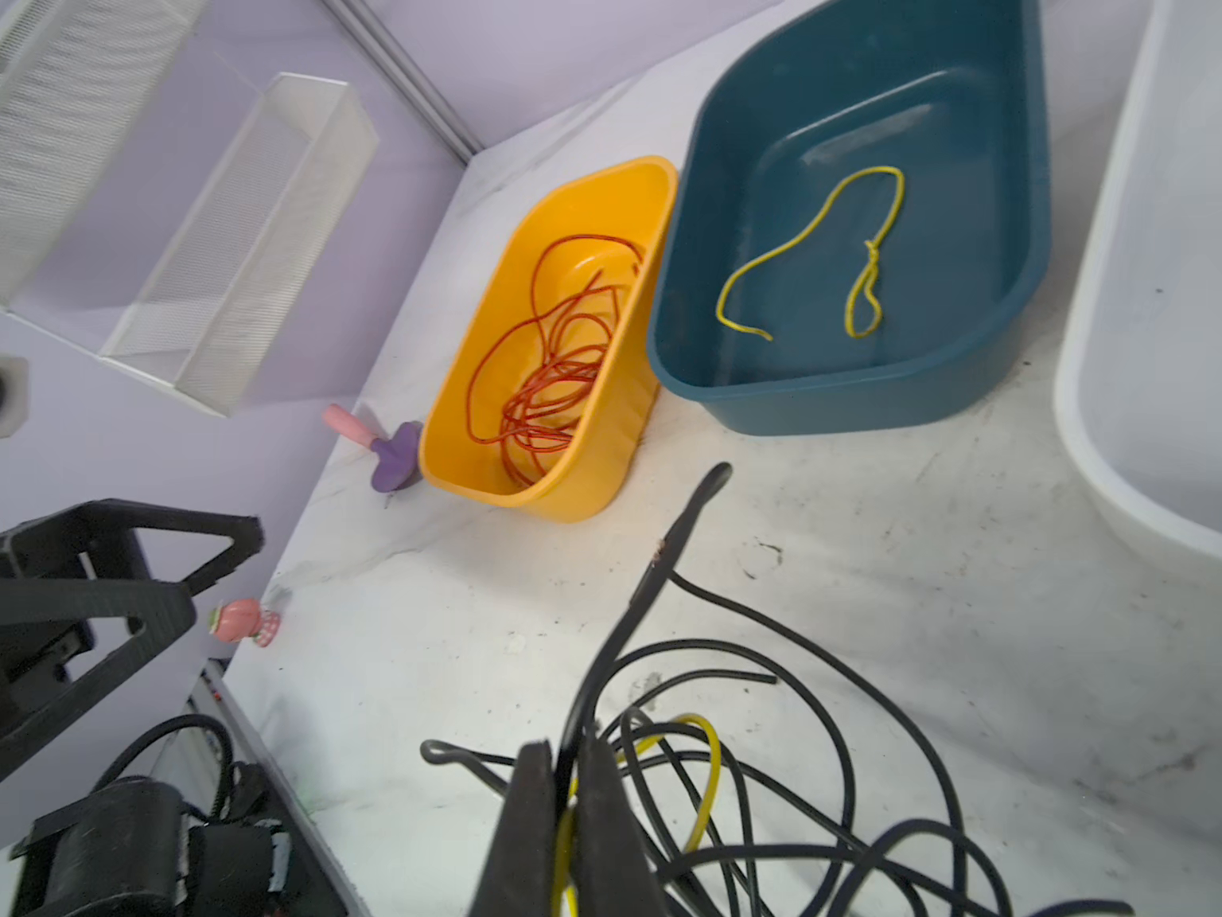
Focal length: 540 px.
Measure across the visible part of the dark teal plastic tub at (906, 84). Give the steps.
True size ≈ 17.7 cm
Edge pixels: (674, 217), (1048, 217)
Size in the image = 1048 − 674 = 374 px
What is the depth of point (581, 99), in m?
0.66
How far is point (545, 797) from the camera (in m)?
0.08
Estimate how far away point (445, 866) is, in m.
0.31
